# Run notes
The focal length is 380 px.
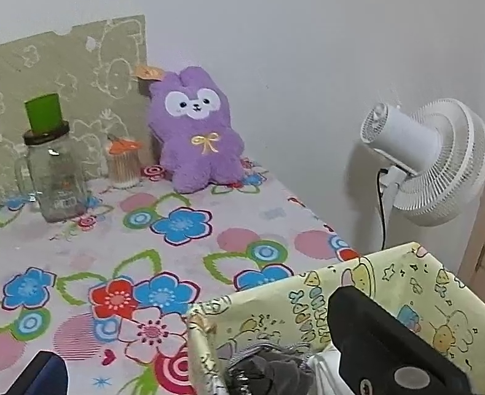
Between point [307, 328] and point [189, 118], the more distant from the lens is point [189, 118].
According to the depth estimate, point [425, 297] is 267 millimeters from the camera.
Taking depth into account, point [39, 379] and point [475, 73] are 1206 millimeters apart.
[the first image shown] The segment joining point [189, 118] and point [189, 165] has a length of 73 millimeters.
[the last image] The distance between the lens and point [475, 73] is 927 millimeters.
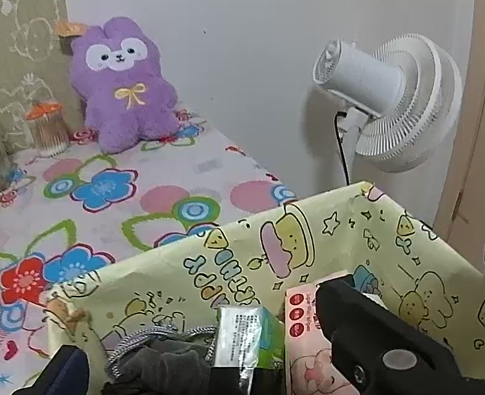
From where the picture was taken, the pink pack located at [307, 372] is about 170 millimeters away.
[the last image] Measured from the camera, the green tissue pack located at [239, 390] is 145 millimeters away.
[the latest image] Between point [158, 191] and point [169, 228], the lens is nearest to point [169, 228].
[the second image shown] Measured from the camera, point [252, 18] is 657 millimeters away.
